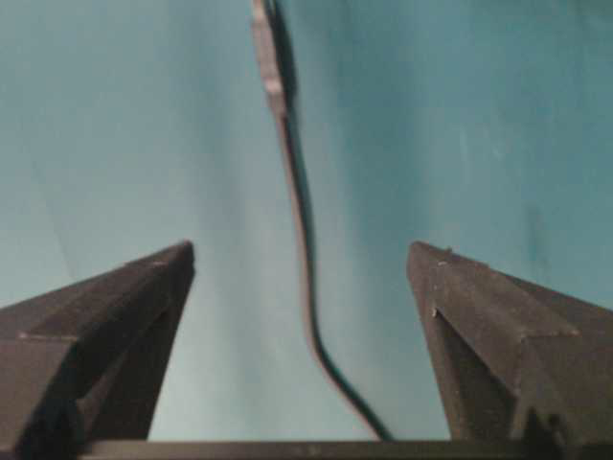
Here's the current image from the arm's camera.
What's the straight distance from the spot at pixel (482,418) over to the spot at pixel (92,338)? Measure in centimeters. Answer in a sentence.

It comes to 7.3 cm.

In this image, is the spot at pixel (117,103) over 51 cm away from the camera?

nope

For this image, determine the depth of the spot at pixel (92,338). Measure in centimeters. Tell me briefly.

Depth: 9.7 cm.

